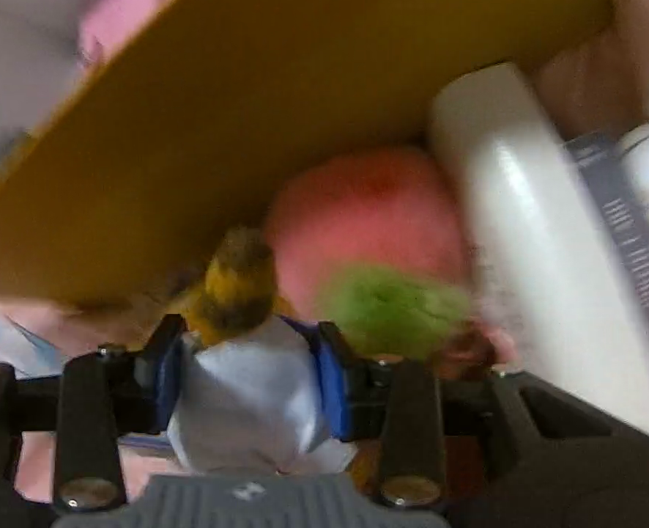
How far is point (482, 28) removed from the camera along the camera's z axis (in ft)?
0.501

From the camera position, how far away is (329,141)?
190mm

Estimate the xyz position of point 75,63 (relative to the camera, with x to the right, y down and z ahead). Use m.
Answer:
(-0.183, -0.147, 0.356)

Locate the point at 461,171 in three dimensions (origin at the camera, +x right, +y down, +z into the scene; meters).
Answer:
(0.046, -0.030, 0.180)

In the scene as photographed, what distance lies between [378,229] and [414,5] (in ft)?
0.230

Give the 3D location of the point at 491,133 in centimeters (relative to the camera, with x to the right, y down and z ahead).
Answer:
(5.6, -4.1, 17.1)

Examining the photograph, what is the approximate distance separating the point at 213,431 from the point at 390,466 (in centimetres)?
6.0

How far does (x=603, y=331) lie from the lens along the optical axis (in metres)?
0.147

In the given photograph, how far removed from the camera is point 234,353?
117 mm

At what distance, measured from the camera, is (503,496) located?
2.34 inches

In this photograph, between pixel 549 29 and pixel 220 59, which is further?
pixel 549 29

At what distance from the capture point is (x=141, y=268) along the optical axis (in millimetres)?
250

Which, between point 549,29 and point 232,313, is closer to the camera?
point 232,313

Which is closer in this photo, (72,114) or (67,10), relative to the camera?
(72,114)

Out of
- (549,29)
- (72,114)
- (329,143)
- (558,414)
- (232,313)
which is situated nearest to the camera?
(558,414)

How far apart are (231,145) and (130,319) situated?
0.531 feet

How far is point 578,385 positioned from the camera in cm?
14.9

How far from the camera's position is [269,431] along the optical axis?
0.390 feet

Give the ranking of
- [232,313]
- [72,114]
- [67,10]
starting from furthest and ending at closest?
[67,10], [72,114], [232,313]

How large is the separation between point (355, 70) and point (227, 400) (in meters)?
0.100

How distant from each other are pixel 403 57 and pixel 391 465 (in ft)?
0.410

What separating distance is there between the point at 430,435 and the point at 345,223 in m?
0.110

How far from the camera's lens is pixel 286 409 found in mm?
119
